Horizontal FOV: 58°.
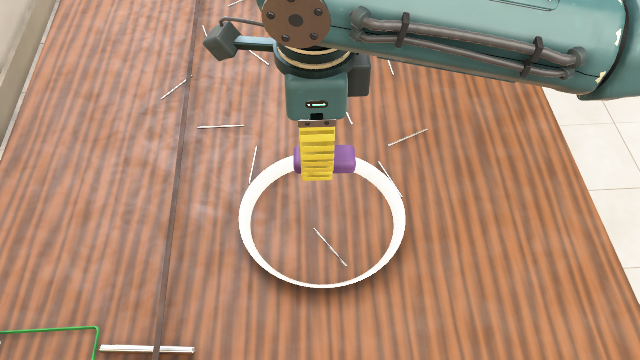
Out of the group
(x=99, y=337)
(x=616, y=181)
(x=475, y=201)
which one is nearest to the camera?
(x=99, y=337)

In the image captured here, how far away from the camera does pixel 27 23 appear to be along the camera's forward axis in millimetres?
2298

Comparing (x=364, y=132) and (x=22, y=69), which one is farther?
(x=22, y=69)

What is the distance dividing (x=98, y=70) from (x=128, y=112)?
14.4 cm

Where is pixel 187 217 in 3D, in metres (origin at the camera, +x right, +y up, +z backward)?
(-0.212, -0.060, -0.918)

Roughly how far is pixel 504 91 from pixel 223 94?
0.540m

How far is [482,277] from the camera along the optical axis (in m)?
0.852

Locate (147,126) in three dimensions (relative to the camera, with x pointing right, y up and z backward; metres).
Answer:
(-0.313, 0.097, -1.043)

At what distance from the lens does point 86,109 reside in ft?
3.509

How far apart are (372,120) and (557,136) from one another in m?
0.333

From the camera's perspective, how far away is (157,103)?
1080 mm

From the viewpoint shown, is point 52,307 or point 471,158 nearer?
point 52,307

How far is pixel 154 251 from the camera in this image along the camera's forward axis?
878mm

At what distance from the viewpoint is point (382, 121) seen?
105.3 centimetres

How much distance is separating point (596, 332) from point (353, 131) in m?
0.502

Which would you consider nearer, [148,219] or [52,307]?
[52,307]

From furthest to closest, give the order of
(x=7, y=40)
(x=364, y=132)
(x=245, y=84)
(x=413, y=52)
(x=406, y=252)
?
(x=7, y=40), (x=245, y=84), (x=364, y=132), (x=406, y=252), (x=413, y=52)

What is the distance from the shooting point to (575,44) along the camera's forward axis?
0.346 m

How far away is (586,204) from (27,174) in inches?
36.70

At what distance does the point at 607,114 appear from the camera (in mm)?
2155

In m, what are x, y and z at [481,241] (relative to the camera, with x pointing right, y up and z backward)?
(0.251, -0.096, -0.892)

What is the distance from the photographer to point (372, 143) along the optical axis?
3.343 ft

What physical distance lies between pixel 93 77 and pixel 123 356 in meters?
0.590
